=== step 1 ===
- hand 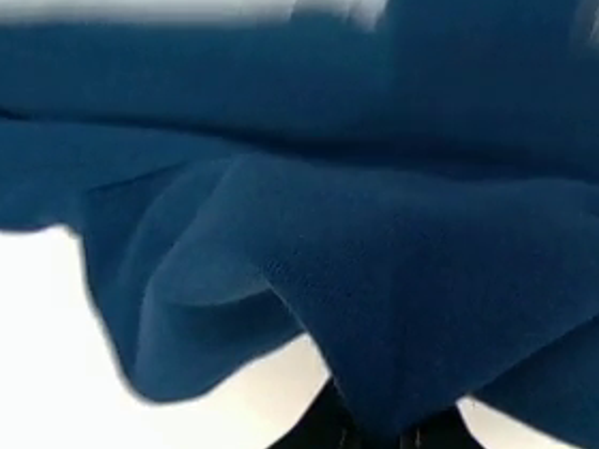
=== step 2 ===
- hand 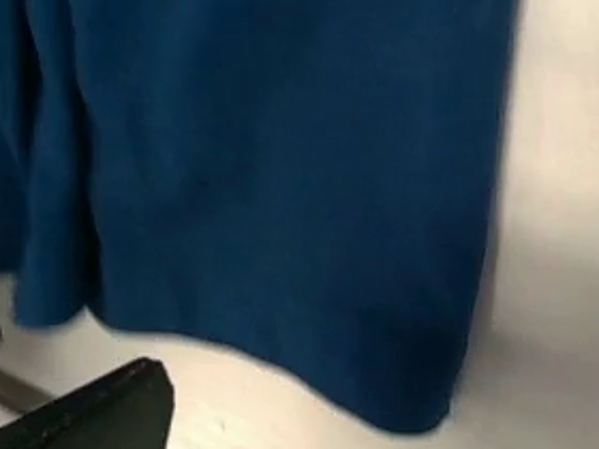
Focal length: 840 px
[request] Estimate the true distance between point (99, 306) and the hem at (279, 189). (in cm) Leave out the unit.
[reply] 7.7
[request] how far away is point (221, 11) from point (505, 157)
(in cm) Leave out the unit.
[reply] 7.5
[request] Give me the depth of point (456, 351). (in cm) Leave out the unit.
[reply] 20.1
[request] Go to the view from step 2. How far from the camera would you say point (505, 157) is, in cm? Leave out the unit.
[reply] 18.2
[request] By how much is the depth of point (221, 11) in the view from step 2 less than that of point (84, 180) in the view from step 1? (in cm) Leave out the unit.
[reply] 5.2
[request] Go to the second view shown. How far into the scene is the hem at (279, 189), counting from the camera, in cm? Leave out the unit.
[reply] 21.5
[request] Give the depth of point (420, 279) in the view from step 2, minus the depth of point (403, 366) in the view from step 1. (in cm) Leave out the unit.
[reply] 7.8
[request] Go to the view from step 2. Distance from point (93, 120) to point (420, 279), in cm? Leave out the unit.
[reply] 9.9
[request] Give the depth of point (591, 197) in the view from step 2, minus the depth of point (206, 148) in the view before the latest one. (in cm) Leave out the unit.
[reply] -7.2
